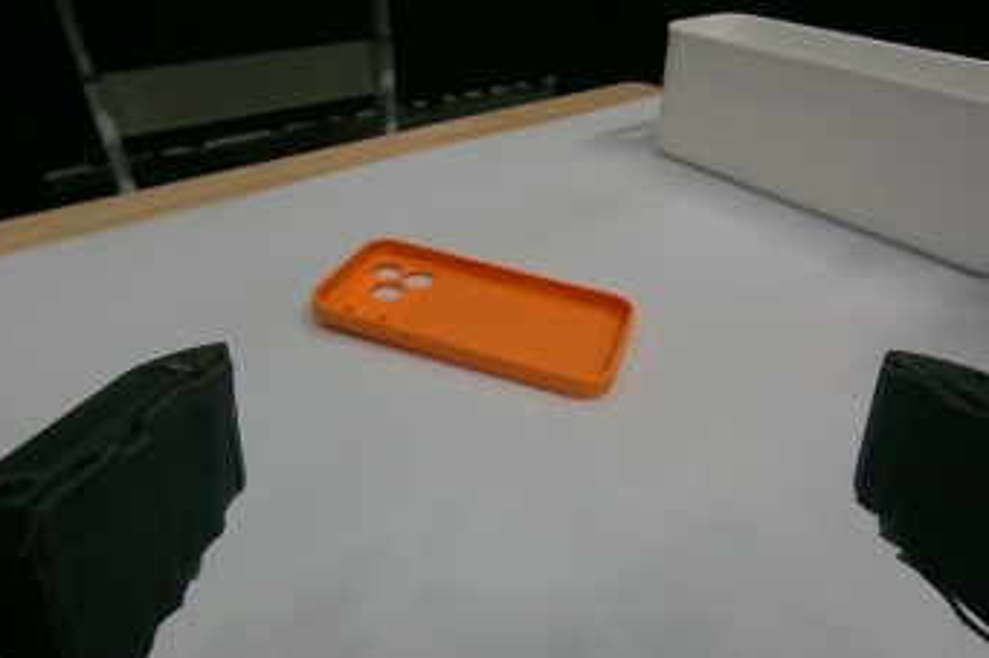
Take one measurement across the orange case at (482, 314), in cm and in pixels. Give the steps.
Physical span ≈ 15.7 cm
Edges: (332, 274), (623, 353)
Apparent span = sqrt((623 - 332)^2 + (353 - 274)^2) = 302 px
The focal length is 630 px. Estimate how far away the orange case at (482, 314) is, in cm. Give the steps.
Depth = focal length * physical span / apparent span = 630 * 15.7 / 302 = 32.8 cm
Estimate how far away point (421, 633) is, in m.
0.19
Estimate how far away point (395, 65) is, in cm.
240.0
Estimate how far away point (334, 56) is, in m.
1.78
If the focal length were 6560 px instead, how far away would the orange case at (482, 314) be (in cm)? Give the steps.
Depth = focal length * physical span / apparent span = 6560 * 15.7 / 302 = 341.0 cm
